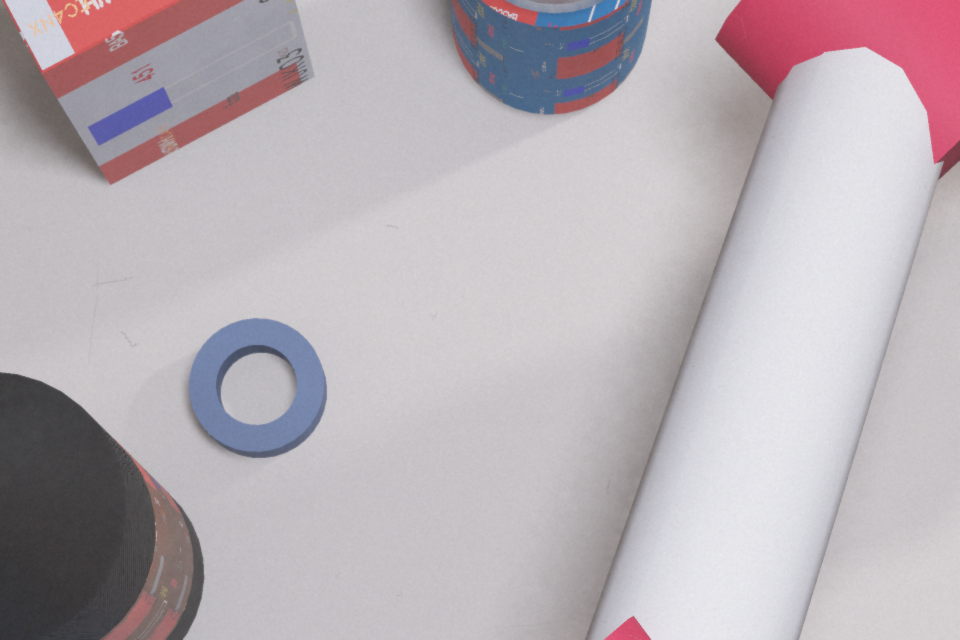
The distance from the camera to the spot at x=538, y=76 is 107.5cm.
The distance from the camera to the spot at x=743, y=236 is 86.1cm.
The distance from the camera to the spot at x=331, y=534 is 110.6cm.
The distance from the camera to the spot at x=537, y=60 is 105.3cm.
